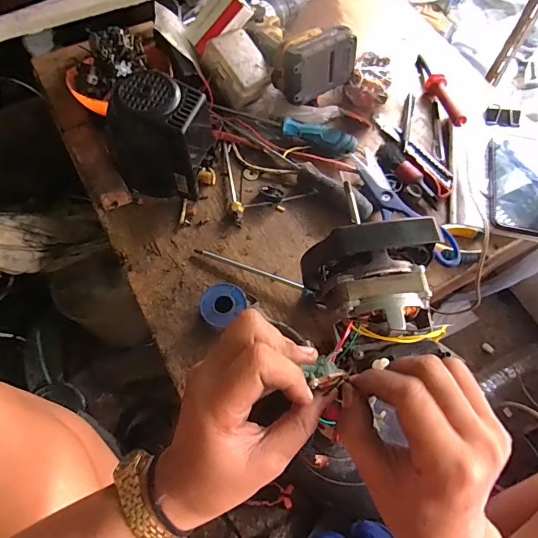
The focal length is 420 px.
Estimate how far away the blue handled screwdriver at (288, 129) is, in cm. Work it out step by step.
Edges: (214, 106), (357, 150)
True span across the line of sight ≈ 22.1 cm
Span in pixels = √((357 − 214)² + (150 − 106)²) = 150 px
Depth = focal length × true span ÷ span in pixels = 420 × 22.1 ÷ 150 = 61.9 cm
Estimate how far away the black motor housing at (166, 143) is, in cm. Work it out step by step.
Edges: (160, 71), (160, 198)
True span across the line of sight ≈ 16.1 cm
Span in pixels = 198 − 71 = 127 px
Depth = focal length × true span ÷ span in pixels = 420 × 16.1 ÷ 127 = 53.2 cm
